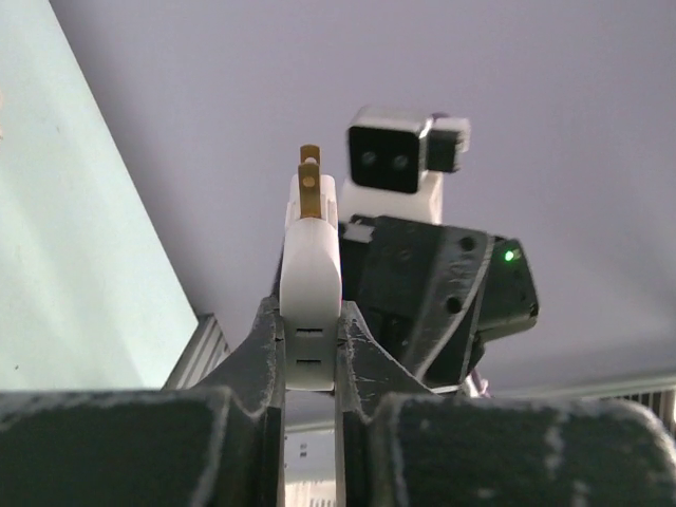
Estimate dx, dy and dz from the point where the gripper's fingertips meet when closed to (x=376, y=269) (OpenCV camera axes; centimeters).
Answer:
(2.7, -1.1, 8.6)

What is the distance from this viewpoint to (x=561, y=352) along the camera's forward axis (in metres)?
0.877

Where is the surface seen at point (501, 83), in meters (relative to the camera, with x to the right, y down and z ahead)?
(0.233, -0.243, 0.657)

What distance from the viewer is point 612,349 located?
0.870 m

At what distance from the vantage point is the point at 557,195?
0.731m

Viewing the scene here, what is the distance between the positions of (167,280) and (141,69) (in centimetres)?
32.9

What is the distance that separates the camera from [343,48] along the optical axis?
0.643m

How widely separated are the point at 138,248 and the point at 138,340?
0.460ft

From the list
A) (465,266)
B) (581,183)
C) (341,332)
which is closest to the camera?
(341,332)

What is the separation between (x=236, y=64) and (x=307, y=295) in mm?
625

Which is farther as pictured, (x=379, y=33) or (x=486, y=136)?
(x=486, y=136)

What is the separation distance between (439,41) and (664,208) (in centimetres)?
44.9

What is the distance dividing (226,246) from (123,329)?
0.243 metres

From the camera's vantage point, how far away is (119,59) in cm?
65.6

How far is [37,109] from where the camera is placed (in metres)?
0.528

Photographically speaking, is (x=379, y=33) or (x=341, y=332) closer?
(x=341, y=332)

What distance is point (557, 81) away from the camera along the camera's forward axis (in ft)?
2.145

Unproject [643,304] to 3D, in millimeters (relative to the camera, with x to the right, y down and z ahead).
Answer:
(541, 91, 820)

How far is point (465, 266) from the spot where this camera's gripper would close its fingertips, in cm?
9.7

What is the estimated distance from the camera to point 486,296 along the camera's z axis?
0.292 m

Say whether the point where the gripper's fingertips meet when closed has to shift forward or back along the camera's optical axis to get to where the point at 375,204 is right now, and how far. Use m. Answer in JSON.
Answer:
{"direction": "forward", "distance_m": 0.117}

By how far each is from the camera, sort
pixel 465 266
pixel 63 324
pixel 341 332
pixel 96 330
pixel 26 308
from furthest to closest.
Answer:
pixel 96 330, pixel 63 324, pixel 26 308, pixel 465 266, pixel 341 332

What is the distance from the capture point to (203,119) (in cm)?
69.6

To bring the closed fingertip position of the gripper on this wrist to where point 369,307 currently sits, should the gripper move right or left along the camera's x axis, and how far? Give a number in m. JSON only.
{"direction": "right", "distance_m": 0.022}

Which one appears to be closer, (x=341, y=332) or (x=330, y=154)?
(x=341, y=332)

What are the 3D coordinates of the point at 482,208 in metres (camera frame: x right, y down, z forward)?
(0.231, -0.072, 0.742)

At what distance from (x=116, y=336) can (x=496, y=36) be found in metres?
0.656
